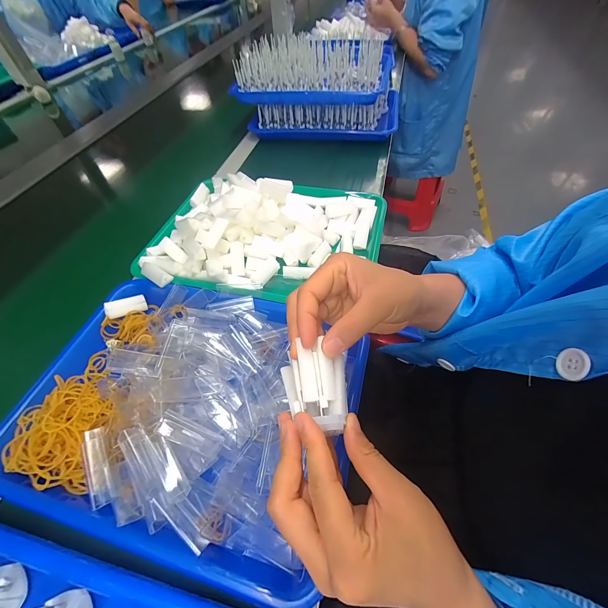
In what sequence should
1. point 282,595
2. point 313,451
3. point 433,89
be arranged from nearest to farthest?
1. point 313,451
2. point 282,595
3. point 433,89

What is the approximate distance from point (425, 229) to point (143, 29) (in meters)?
1.72

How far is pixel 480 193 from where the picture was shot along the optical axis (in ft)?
5.83

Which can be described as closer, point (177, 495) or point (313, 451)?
point (313, 451)

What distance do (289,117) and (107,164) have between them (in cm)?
181.9

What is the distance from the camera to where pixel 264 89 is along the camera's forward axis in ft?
2.08

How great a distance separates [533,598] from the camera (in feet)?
0.52

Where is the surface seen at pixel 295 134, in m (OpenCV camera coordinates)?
(-0.018, -0.382, 0.664)

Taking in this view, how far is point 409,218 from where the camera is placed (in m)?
1.57

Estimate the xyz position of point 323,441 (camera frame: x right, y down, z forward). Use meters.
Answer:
(0.012, 0.082, 0.177)

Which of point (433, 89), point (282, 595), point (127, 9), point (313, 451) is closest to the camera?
point (313, 451)

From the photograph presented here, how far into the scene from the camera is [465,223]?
162.5 centimetres

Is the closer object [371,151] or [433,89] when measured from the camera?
[371,151]

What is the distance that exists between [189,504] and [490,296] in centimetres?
31.4

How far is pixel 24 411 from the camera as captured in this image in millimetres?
296

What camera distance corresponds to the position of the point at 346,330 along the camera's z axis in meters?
0.21

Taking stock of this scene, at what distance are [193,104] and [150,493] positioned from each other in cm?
221.5

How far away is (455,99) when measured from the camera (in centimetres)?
115.5

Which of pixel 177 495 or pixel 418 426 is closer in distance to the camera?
pixel 177 495

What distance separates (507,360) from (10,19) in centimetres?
234.1

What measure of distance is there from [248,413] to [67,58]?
1808mm

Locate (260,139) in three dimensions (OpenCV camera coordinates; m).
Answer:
(-0.101, -0.387, 0.693)

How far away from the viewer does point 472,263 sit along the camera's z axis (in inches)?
11.27
